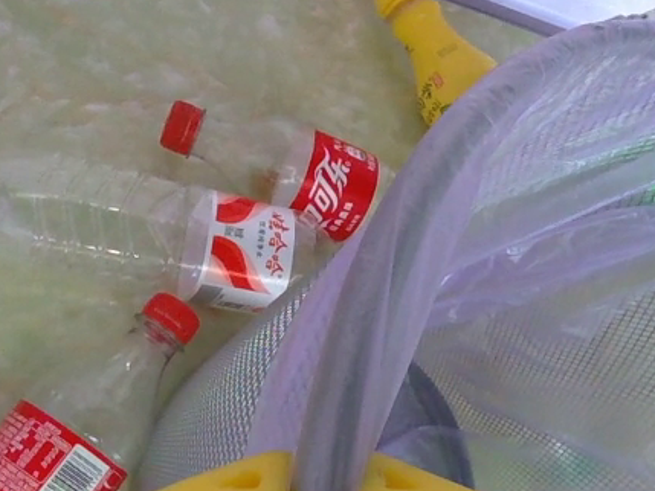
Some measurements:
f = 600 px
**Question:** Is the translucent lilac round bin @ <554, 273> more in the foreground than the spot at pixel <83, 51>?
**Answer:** Yes.

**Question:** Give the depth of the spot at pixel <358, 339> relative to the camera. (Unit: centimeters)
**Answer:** 8.5 centimeters.

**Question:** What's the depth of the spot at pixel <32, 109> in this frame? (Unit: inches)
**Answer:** 13.9 inches.

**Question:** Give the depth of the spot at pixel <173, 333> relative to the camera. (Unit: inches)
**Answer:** 12.7 inches.

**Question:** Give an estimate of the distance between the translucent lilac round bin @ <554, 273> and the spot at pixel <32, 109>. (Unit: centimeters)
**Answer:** 30.4 centimeters.

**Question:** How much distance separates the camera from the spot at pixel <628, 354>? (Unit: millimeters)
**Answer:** 247 millimeters.

